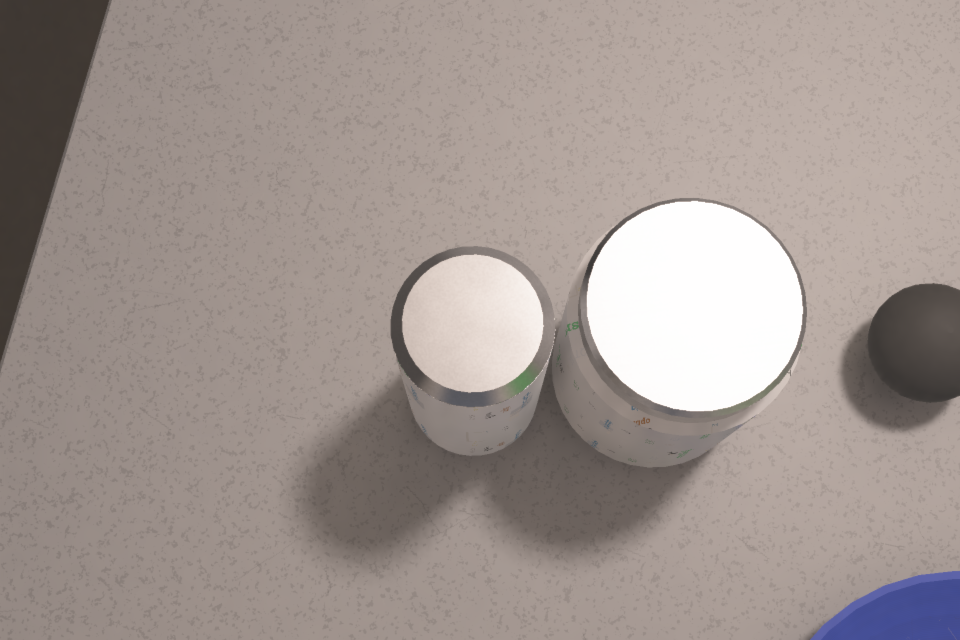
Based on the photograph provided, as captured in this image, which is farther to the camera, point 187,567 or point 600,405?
point 187,567

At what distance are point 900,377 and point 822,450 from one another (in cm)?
4.7

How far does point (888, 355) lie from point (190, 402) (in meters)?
0.283

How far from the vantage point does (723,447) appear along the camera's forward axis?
547 mm

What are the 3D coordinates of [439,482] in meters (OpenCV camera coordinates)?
(-0.017, 0.067, 0.544)

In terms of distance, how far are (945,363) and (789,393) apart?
67 mm

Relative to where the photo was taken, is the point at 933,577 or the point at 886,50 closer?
the point at 933,577

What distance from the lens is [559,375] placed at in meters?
0.515

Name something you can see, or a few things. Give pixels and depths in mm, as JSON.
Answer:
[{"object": "can", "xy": [472, 347], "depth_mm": 420}, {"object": "jar", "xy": [677, 331], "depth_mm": 436}]

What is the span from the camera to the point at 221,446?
0.547 metres

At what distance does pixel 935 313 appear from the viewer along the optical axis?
0.512 meters

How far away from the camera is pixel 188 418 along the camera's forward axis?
0.549 metres

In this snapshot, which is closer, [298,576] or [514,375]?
[514,375]

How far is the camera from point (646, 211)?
17.52 inches

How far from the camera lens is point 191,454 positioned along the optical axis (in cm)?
54.6

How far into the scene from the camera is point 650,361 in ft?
1.422

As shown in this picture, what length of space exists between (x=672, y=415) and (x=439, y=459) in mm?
142

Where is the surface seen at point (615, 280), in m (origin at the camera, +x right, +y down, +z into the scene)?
(0.045, -0.013, 0.440)
